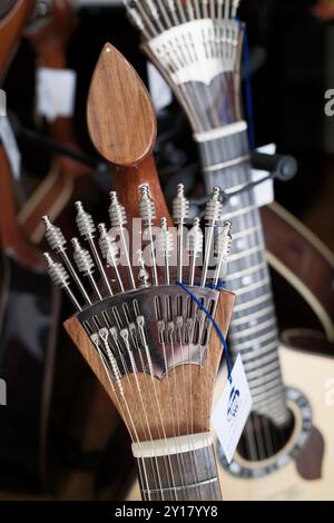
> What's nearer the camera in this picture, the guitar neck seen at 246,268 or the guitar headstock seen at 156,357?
The guitar headstock sits closer.
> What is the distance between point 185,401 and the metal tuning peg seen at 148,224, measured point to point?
Best guess: 4.7 inches.
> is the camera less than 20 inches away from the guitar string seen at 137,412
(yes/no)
no
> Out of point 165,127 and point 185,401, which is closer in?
Point 185,401 is closer.
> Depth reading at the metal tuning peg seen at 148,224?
Estimated at 26.1 inches.
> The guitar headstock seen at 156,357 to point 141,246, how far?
~2.8 inches
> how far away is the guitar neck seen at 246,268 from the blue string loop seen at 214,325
Estimated: 7.3 inches.
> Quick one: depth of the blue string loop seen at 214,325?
Estimated at 26.5 inches.
